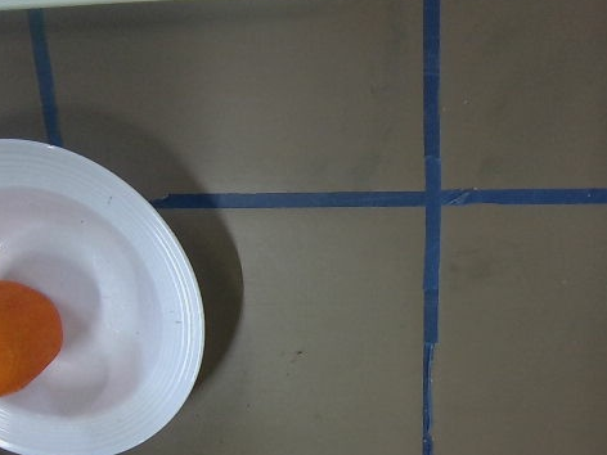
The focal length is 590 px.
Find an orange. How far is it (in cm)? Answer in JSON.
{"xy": [14, 324], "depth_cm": 37.5}
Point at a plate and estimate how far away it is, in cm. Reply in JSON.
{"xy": [58, 226], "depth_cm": 39.3}
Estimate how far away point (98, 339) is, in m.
0.42
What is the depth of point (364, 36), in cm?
36.1
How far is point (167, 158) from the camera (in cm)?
38.7
